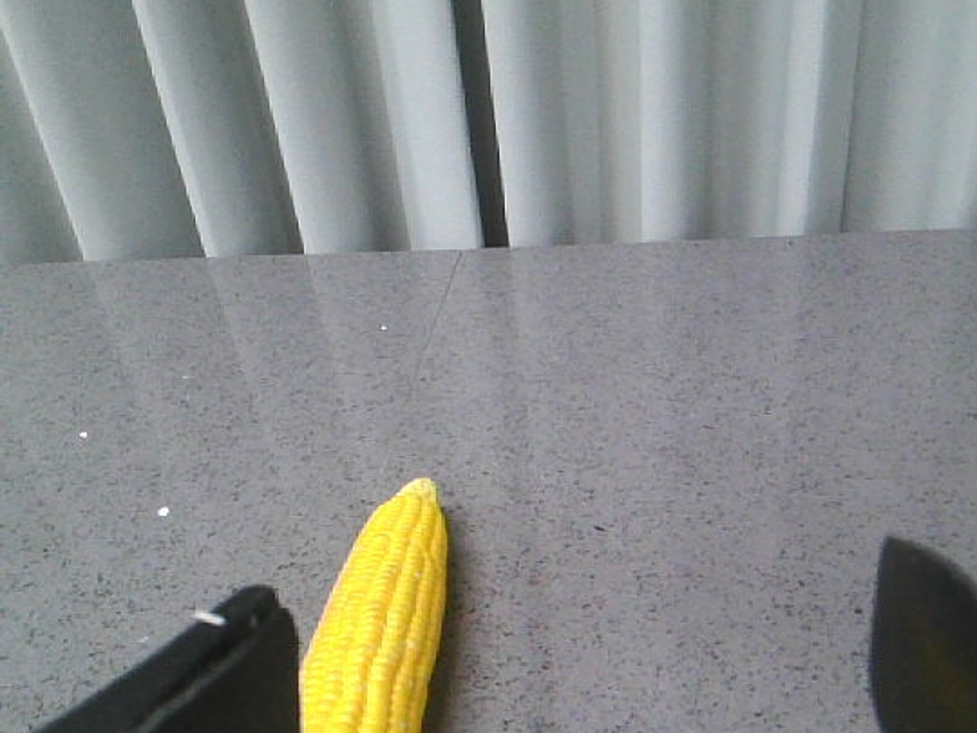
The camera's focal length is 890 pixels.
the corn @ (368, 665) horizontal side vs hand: Left
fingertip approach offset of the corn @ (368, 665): 16.4 cm
